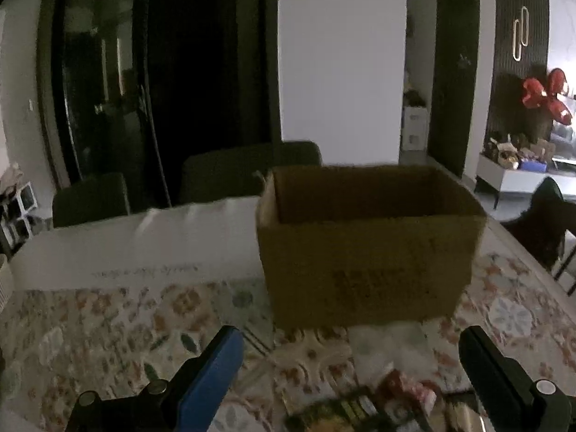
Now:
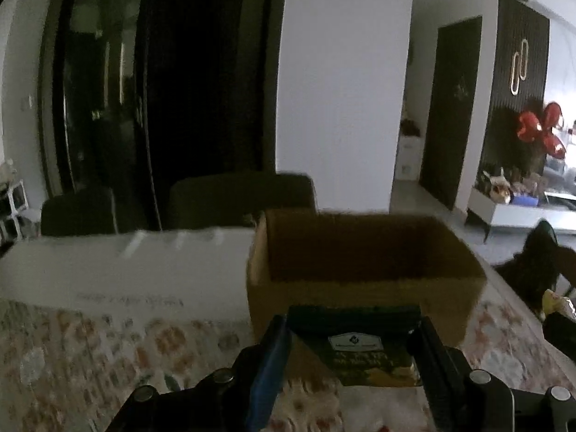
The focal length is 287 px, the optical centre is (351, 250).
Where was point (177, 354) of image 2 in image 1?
[192, 314]
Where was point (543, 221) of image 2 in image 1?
[548, 178]
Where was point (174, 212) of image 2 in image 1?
[186, 188]
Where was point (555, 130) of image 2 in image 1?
[560, 96]
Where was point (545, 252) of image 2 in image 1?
[551, 208]
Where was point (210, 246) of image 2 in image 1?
[221, 215]
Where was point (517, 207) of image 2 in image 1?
[525, 173]
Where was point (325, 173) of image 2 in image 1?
[331, 145]
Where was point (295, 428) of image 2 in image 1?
[308, 375]
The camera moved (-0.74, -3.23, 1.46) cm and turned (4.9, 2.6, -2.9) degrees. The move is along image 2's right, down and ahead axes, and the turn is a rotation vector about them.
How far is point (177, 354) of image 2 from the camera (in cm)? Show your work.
In image 1: (192, 314)
Lens distortion: too large to triangulate
Depth by eye: about 30.8 cm
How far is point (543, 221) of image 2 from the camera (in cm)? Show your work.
In image 1: (548, 178)
Lens distortion: too large to triangulate
Depth by eye: about 60.7 cm
